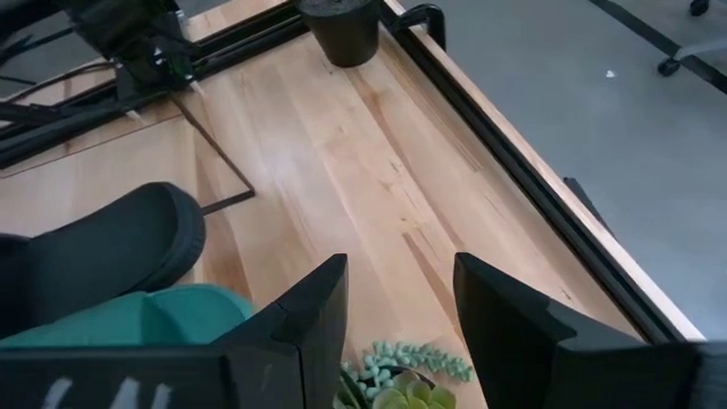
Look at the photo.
Distance of the surface at <499, 173> from the lens?
Approx. 43 cm.

how far away is the surface at <433, 261> from the camera in this shot
Approx. 39 cm.

What's the z-distance of the surface at <486, 88> from the camera?
Approx. 168 cm.

